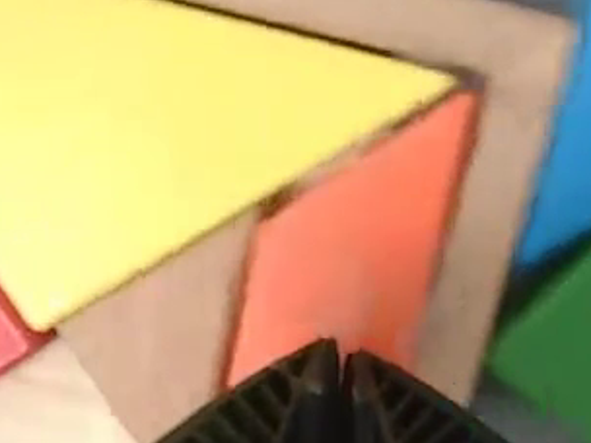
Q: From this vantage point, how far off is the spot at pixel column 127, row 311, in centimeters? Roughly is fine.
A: About 14 centimeters
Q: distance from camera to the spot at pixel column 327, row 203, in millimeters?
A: About 128 millimeters
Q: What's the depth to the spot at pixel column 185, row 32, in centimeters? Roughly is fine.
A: About 13 centimeters
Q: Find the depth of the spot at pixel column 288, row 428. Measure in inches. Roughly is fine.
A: About 4 inches
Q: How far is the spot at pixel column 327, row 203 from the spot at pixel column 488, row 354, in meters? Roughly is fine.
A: About 0.03 meters
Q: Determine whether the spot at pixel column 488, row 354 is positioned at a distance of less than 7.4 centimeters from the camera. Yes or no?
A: No
